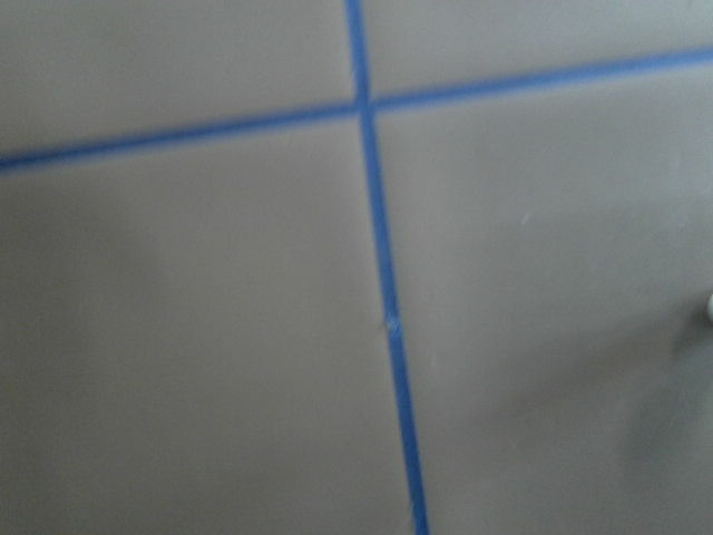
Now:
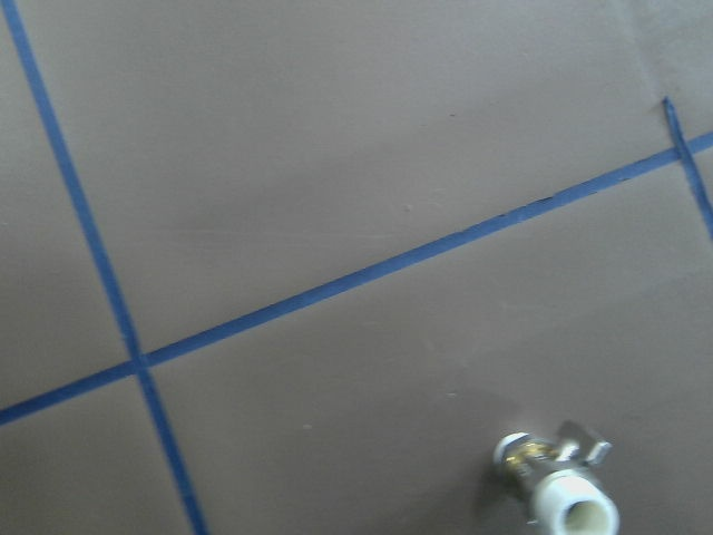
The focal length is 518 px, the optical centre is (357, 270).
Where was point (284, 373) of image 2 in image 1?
[515, 156]
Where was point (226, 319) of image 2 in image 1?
[468, 81]
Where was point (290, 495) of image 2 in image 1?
[489, 285]
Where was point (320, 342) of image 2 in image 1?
[562, 132]
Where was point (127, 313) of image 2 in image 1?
[364, 48]
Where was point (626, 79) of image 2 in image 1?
out of view
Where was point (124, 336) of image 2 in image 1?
[355, 72]
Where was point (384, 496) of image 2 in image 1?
[587, 310]
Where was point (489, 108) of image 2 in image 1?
out of view
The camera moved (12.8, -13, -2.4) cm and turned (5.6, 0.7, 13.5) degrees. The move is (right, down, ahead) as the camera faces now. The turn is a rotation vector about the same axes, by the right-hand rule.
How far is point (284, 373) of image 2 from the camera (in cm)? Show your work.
Match in image 1: (515, 156)
Lens distortion: small
Without the rotation = (515, 156) rotated by (-5.6, -0.7, -13.5) degrees = (481, 176)
Parallax in x = 481 - 284 = 197 px
Pixels from centre = 481 - 357 = 124 px
Depth = (focal length * move right - pixels from centre * move ahead) / parallax = (518 * 12.8 - 124 * (-2.4)) / 197 = (6630.4 - (-297.6)) / 197 = 6928 / 197 = 35.2 cm
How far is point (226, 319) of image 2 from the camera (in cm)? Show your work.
Match in image 1: (468, 81)
Lens distortion: small
Without the rotation = (468, 81) rotated by (-5.6, -0.7, -13.5) degrees = (418, 117)
Parallax in y = 117 - 319 = -202 px
Pixels from centre = 117 - 270 = -153 px
Depth = (focal length * move down - pixels from centre * move ahead) / parallax = (518 * (-13) - (-153) * (-2.4)) / (-202) = (-6734 - 367.2) / (-202) = -7101.2 / (-202) = 35.2 cm
